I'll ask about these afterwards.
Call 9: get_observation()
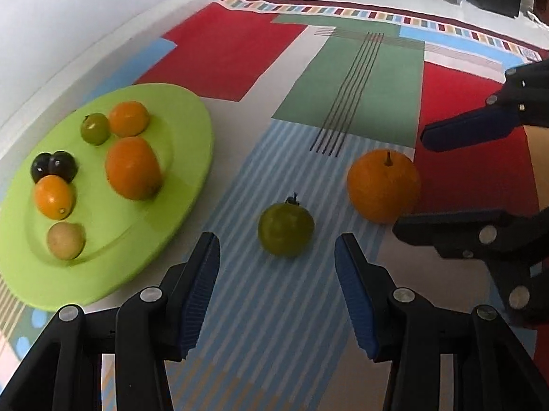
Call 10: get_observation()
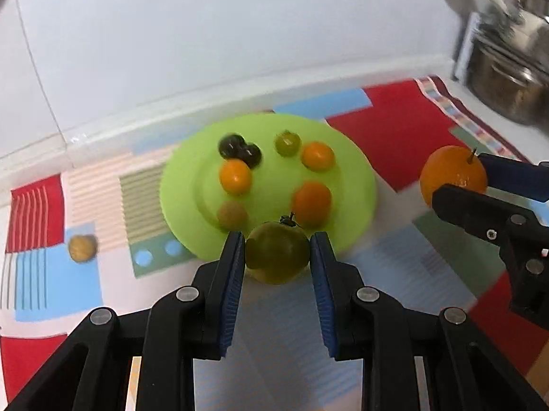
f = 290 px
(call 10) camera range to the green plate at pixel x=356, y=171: 30.3 centimeters.
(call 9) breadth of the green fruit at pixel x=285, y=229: 2.9 centimeters.
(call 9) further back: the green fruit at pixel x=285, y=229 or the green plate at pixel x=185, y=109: The green plate.
